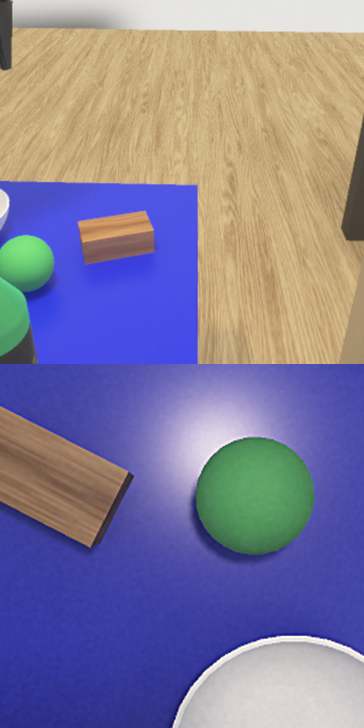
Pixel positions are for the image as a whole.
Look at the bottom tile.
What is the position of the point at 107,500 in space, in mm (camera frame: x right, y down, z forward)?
(-43, -26, 322)

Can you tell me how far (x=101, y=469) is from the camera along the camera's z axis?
1.052 ft

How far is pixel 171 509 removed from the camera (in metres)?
0.358

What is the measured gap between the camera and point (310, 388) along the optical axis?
35.3 centimetres

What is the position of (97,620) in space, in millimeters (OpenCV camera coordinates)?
(-55, 48, 362)

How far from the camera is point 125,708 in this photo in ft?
1.196

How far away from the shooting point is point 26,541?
35.9cm

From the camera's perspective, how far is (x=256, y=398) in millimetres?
354

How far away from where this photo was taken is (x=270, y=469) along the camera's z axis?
292mm

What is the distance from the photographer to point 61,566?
360 millimetres
